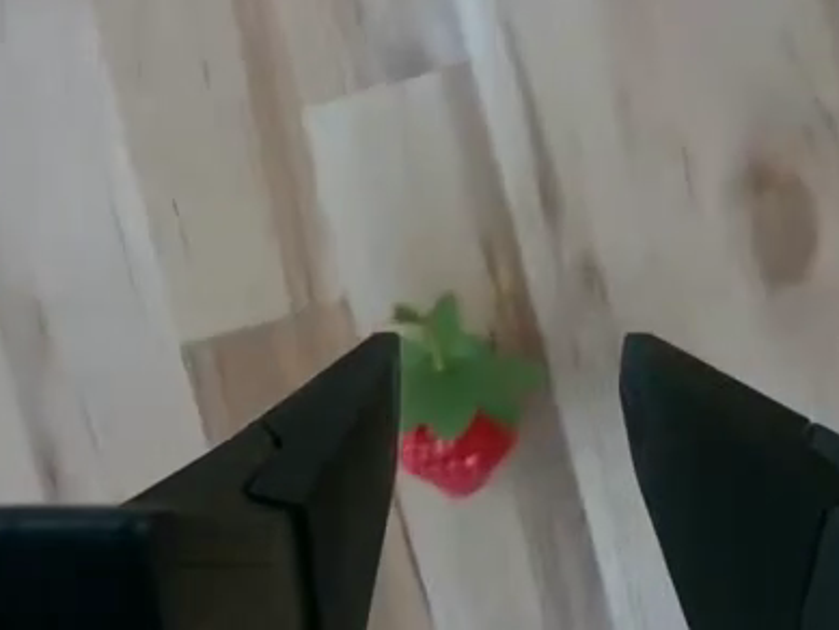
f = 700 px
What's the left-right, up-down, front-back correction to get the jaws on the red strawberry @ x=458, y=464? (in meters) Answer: 0.011 meters to the left, 0.045 meters down, 0.036 meters forward
